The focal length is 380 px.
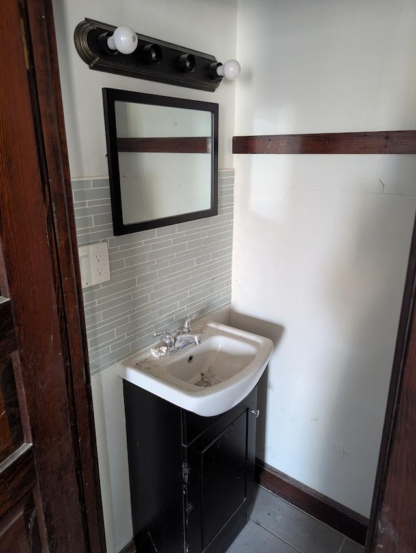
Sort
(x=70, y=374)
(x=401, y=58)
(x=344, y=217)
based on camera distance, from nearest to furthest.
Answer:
(x=70, y=374)
(x=401, y=58)
(x=344, y=217)

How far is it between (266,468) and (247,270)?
1025 millimetres

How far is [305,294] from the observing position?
162cm

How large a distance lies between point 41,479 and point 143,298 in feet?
2.15

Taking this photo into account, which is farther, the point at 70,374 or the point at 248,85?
the point at 248,85

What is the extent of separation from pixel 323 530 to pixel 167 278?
4.52 feet

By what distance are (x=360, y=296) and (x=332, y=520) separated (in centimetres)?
108

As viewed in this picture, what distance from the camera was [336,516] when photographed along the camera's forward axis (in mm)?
1719

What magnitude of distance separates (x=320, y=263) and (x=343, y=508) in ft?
3.69

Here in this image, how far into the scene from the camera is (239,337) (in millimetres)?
1604

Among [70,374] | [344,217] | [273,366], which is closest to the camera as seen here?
[70,374]

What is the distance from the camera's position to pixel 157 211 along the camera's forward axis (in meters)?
1.37

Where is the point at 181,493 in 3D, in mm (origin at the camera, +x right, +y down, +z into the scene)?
(-92, 758, 1317)

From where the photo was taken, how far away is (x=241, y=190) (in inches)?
67.6

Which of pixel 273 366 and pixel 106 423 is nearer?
pixel 106 423

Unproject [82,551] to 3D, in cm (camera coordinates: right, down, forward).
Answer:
(-37, 81, 111)

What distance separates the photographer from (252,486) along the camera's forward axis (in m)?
1.73

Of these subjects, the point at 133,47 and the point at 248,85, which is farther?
the point at 248,85

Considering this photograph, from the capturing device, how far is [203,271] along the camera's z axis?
1.67 meters

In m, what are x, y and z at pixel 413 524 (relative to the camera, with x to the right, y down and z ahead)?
(0.29, 0.35, 0.53)

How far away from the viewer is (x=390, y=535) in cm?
56

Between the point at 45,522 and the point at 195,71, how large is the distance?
4.86ft

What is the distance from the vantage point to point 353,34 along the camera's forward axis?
1.30 metres
